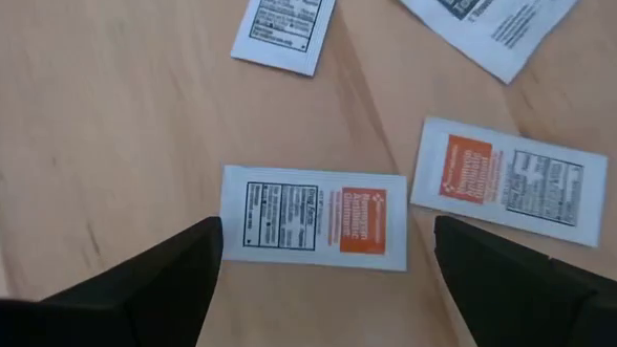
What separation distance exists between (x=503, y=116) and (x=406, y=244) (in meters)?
0.057

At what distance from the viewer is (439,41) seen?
12.5 cm

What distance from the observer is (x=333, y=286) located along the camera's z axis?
0.112 metres

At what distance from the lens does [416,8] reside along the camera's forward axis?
126 mm

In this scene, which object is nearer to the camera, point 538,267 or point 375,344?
point 538,267

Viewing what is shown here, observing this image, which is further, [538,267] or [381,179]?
[381,179]

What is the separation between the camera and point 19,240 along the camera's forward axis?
11.3cm

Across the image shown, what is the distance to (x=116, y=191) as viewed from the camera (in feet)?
0.379

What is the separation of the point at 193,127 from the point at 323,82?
4.9 centimetres

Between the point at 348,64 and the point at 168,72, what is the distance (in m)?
0.066

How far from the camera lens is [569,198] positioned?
117mm

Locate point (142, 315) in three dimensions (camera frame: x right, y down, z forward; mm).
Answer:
(-30, 26, 60)

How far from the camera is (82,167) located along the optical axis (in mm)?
117

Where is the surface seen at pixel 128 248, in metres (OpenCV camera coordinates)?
(-0.061, 0.026, 0.113)

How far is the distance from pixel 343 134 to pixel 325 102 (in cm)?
1.3

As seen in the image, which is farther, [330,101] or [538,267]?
[330,101]

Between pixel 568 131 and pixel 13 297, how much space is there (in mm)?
199

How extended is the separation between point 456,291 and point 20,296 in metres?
0.139

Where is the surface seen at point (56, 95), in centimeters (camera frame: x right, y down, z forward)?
(-9.2, -2.8, 12.0)

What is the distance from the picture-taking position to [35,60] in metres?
0.122

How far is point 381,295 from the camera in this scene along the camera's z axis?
0.368 ft
